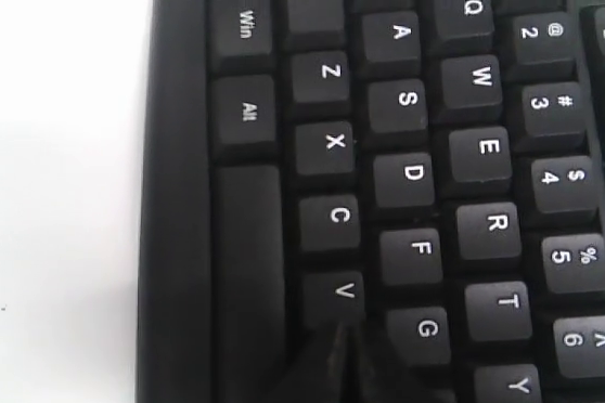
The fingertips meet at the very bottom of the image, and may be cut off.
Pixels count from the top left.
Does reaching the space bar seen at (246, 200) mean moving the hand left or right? left
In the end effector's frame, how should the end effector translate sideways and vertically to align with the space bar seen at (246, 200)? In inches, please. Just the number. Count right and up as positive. -1.0, 1.4
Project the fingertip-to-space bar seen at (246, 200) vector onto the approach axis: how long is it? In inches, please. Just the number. 1.0
